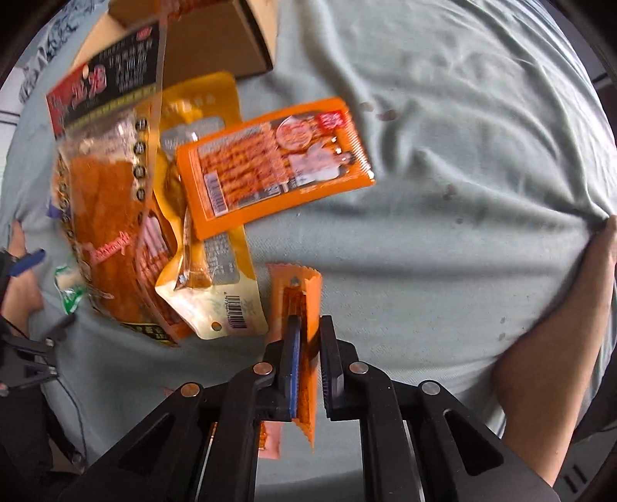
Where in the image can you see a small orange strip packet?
(304, 297)

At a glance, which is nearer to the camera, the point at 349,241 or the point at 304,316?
the point at 304,316

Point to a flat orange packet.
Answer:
[273,162]

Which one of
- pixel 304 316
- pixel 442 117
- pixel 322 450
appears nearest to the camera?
pixel 304 316

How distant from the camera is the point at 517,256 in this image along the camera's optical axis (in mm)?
146

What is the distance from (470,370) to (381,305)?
0.118 metres

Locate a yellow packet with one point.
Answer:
(209, 243)

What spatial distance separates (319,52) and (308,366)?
201 mm

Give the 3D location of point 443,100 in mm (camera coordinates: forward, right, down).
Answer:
(136, 100, -118)

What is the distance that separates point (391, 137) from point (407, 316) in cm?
12.4

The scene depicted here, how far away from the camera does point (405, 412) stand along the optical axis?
0.064 meters

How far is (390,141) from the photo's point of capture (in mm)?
144

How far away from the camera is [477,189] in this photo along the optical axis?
0.143 m

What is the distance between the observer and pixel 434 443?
0.044 meters

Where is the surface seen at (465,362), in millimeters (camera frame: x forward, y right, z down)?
(164, 131, 91)

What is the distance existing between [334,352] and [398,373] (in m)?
0.114

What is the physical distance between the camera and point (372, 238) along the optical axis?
0.152 meters

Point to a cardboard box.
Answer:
[216, 34]

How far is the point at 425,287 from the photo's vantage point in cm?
15.5

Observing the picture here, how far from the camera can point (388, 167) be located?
0.479 ft

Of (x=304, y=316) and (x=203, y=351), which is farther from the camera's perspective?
(x=203, y=351)

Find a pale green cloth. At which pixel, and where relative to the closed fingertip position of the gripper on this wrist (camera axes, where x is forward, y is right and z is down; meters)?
[443,154], offset (0.013, 0.091, -0.108)
